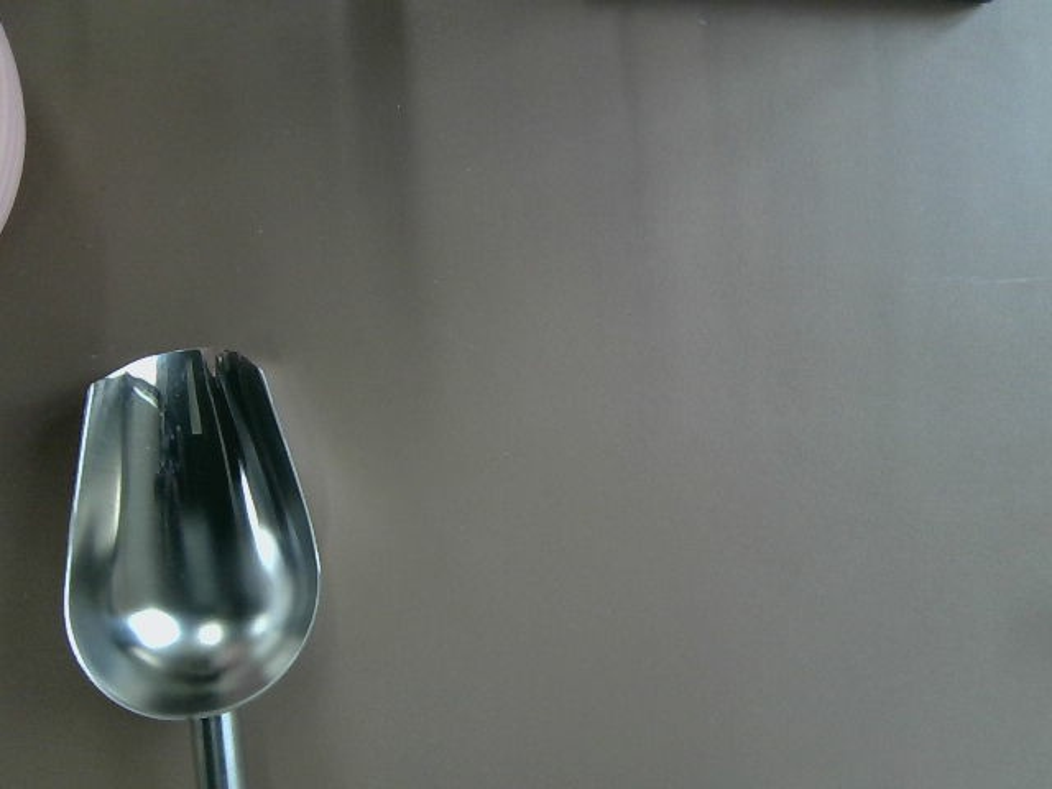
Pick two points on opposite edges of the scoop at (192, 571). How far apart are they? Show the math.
True size ~ 14.9 cm
Endpoints: (192, 350), (192, 720)
Apparent size = 720 - 350 = 370 px
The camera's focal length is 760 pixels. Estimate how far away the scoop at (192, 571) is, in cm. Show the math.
Distance = focal length * true size / apparent size = 760 * 14.9 / 370 = 30.6 cm
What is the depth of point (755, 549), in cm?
37.3
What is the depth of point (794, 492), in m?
0.374
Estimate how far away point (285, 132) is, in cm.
33.6
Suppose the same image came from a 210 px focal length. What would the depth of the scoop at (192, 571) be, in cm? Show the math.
Distance = focal length * true size / apparent size = 210 * 14.9 / 370 = 8.5 cm
